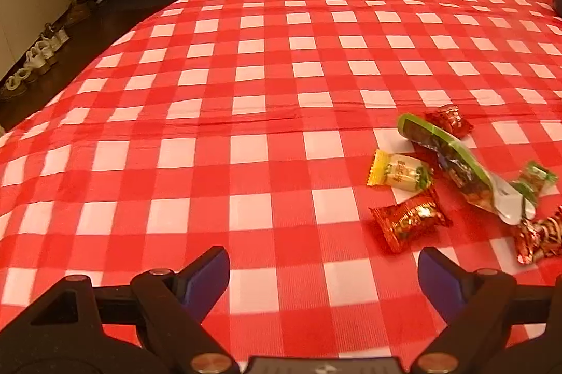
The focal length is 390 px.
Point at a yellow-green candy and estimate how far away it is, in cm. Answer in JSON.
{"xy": [400, 171], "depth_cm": 26.0}
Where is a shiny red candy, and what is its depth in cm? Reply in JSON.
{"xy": [410, 220], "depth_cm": 22.7}
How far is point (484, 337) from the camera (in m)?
0.066
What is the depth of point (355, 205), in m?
0.251
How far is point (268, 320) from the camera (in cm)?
19.4
